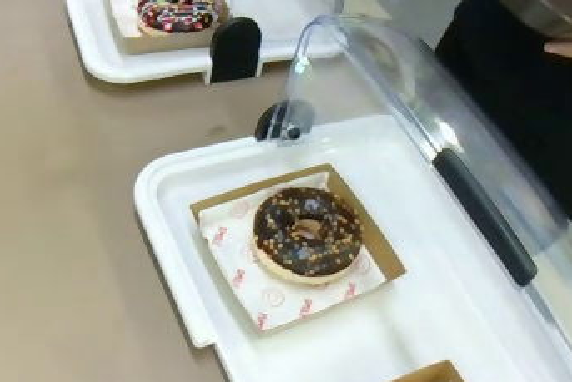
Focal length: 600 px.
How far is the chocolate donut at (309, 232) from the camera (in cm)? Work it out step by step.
Real span ≈ 9.0 cm
Opposite edges: (255, 236), (361, 236)
Span in the image = 361 − 255 = 106 px
Depth = focal length × real span / span in the image = 600 × 9.0 / 106 = 50.9 cm
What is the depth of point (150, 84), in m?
0.61
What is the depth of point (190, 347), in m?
0.46
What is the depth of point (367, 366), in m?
0.48
